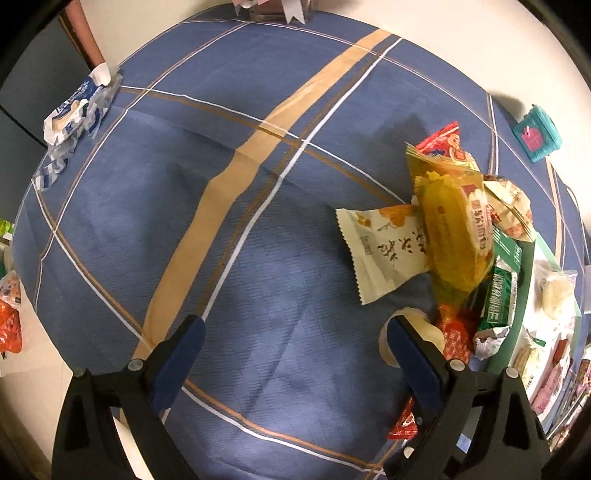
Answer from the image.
Looking at this photo, what's the depth of the spot at (x=180, y=120)?
(1) 13 cm (2) 25 cm (3) 18 cm
Answer: 3
For the log: distance between the spot at (x=283, y=233) and the spot at (x=170, y=171)?
(1) 11 cm (2) 4 cm (3) 19 cm (4) 7 cm
Answer: 1
Using depth, how far is the spot at (x=284, y=236) from the spot at (x=198, y=412)?
(1) 15 cm (2) 29 cm
Answer: 1
Give me the direct distance from the spot at (x=322, y=115) to the spot at (x=180, y=120).
(1) 28 cm (2) 14 cm
Answer: 2
